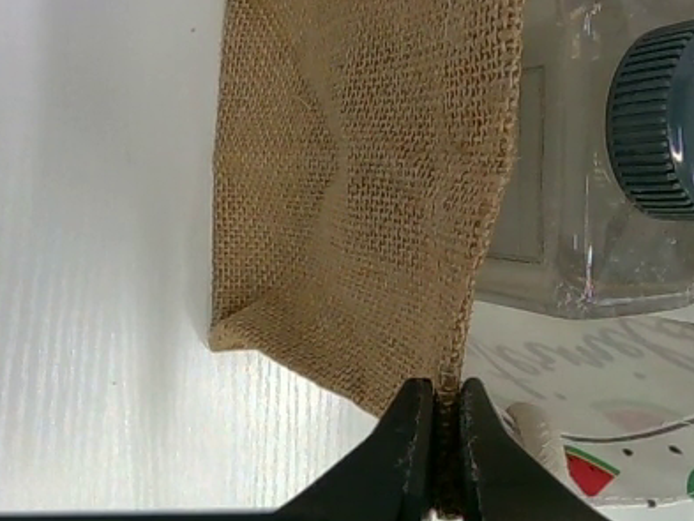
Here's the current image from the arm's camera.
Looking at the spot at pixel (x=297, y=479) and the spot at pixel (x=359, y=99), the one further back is the spot at pixel (x=297, y=479).
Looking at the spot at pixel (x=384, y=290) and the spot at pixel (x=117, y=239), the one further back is the spot at pixel (x=117, y=239).
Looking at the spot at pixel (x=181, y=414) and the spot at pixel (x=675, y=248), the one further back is the spot at pixel (x=181, y=414).
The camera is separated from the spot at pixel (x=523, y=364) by 22.8cm.
